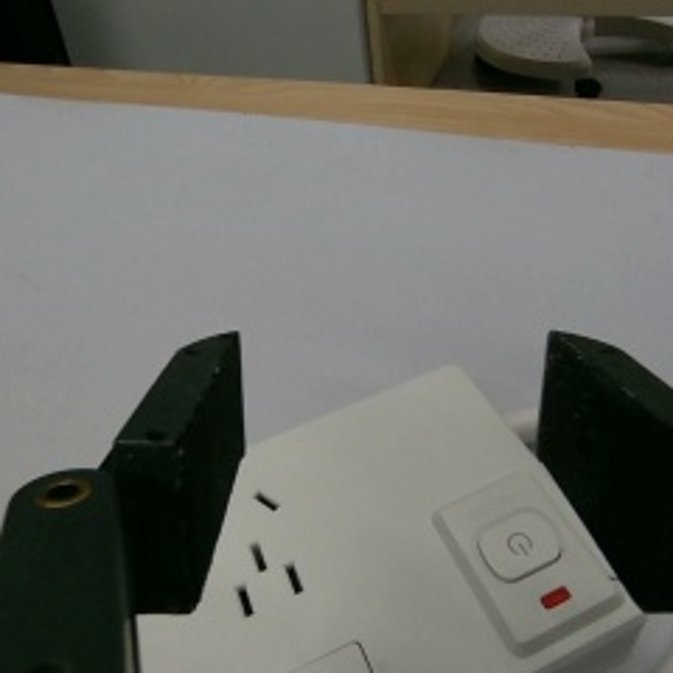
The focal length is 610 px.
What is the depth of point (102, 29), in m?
1.564
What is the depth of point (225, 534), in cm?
15.7
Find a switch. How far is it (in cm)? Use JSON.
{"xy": [517, 545], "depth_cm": 14.3}
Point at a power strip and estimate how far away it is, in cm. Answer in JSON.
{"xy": [377, 559], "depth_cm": 14.7}
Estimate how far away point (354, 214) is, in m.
0.292
